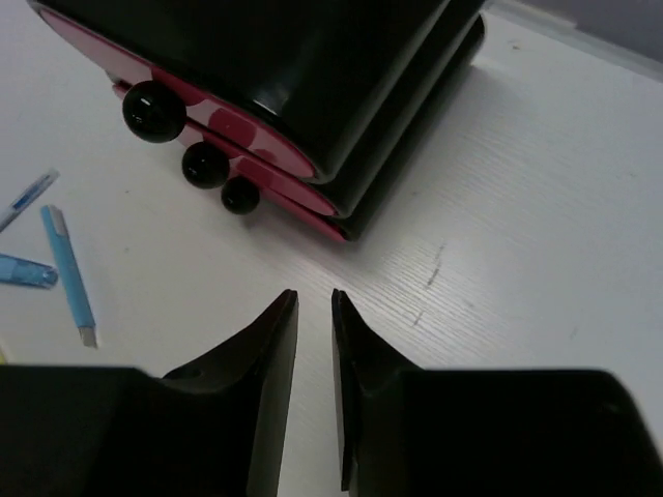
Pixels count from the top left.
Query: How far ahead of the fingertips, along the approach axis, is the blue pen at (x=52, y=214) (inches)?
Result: 7.2 in
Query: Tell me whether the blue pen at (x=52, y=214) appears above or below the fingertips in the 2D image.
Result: above
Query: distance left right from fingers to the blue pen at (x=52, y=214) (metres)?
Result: left: 0.257 m
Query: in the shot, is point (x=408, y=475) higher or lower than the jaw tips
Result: lower
